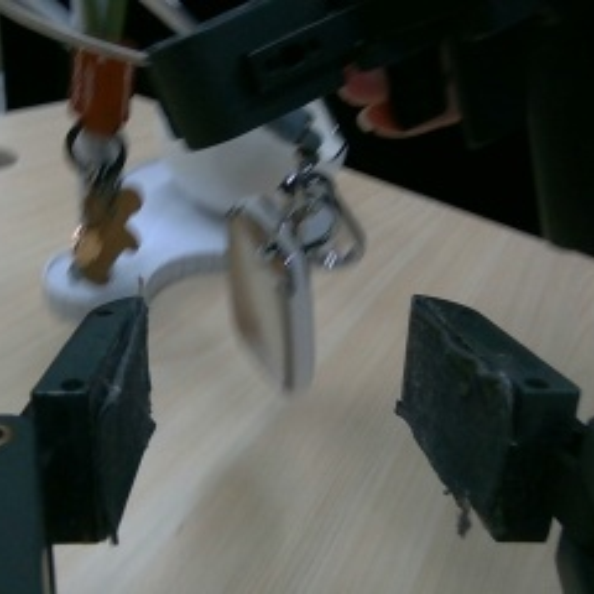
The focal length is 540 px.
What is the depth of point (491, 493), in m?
0.075
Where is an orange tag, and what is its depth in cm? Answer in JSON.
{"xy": [102, 75], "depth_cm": 22.7}
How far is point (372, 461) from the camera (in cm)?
23.7
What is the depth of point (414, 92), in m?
0.171
